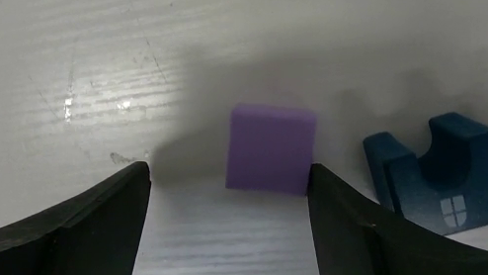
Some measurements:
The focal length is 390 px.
The dark blue notched block at [482, 175] is how far from the camera, in cm? Round it.
12
Can you see if the light-purple block at [271, 144] is left of the fingertips? Answer yes or no.
No
left or right for the dark blue notched block at [482, 175]
right
Give me the range from the camera to the light-purple block at [271, 144]. (Unit: cm) Round it.
14
